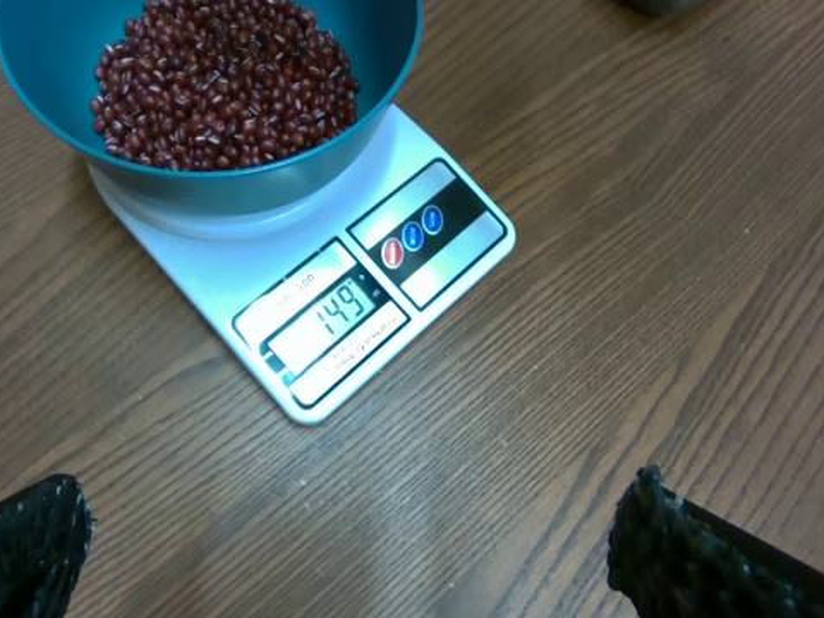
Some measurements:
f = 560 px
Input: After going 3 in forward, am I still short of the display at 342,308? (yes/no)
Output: yes
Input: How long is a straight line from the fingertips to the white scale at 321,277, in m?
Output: 0.184 m
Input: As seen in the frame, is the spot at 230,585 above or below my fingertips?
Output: below
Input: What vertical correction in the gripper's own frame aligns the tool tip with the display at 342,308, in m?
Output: down: 0.045 m
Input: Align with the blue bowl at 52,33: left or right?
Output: left
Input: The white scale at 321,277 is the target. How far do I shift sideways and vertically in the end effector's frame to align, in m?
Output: left: 0.019 m and down: 0.032 m
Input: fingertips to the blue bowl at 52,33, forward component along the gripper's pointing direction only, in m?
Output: 0.198 m
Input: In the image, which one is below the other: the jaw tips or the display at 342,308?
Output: the jaw tips
